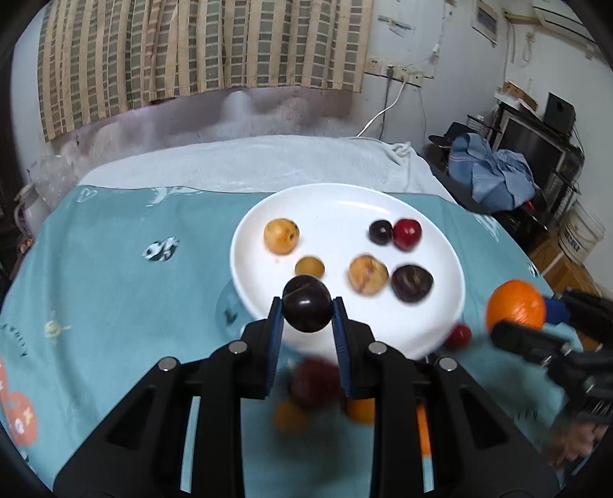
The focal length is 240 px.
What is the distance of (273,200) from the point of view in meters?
0.291

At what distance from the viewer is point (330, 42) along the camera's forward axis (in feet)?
1.995

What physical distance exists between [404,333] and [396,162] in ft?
1.349

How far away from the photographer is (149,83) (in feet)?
1.650

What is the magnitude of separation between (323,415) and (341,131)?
110.0 cm

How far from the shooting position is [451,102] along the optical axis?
0.963 meters

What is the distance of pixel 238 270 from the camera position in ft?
0.674

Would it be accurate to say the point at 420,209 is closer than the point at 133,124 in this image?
Yes

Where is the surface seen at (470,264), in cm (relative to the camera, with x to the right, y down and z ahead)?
(21.5, 2.8, 25.4)

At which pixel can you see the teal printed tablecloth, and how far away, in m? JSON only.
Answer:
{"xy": [115, 276], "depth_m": 0.210}

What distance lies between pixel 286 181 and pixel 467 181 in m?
0.858

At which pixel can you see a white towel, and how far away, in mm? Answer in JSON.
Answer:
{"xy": [249, 161], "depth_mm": 436}

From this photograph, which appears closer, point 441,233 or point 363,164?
point 441,233

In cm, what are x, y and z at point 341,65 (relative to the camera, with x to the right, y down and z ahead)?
(13.2, -67.9, 70.4)

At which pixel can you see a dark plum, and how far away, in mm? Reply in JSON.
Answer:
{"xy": [307, 303], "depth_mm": 113}

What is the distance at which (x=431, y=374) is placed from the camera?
0.209ft

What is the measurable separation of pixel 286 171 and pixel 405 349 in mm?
356

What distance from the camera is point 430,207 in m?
0.330

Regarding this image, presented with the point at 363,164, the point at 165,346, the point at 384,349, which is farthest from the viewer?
the point at 363,164

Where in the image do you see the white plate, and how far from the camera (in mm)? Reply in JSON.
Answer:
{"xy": [337, 209], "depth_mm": 320}

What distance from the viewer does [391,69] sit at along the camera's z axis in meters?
0.828
